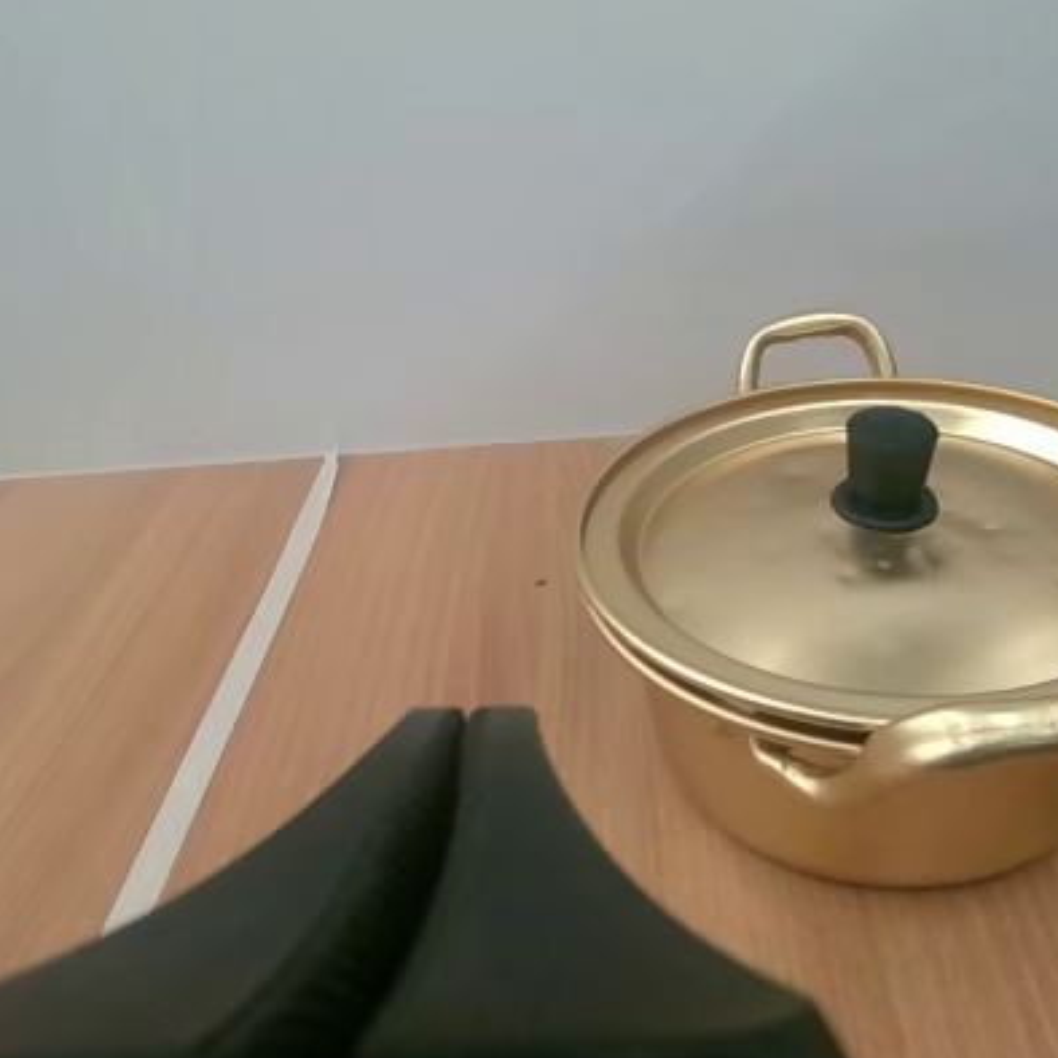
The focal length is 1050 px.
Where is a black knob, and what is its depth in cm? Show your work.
Position in the image: (887, 465)
Edge pixels: (883, 530), (888, 406)
Size in pixels = sqrt((888 - 883)**2 + (530 - 406)**2) = 124 px
True size ~ 3.2 cm
Depth = focal length * true size / size in pixels = 1050 * 3.2 / 124 = 27.1 cm
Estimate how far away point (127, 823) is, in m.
0.31
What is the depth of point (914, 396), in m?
0.34
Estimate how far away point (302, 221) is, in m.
0.45
